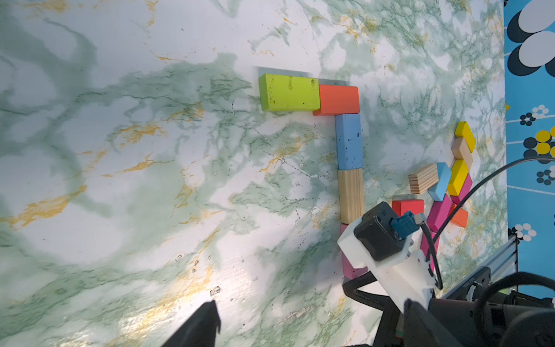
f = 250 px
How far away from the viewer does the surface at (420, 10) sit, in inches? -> 15 inches
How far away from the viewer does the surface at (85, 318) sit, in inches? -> 7 inches
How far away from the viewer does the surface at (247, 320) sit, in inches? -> 9 inches
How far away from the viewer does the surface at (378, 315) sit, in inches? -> 13 inches
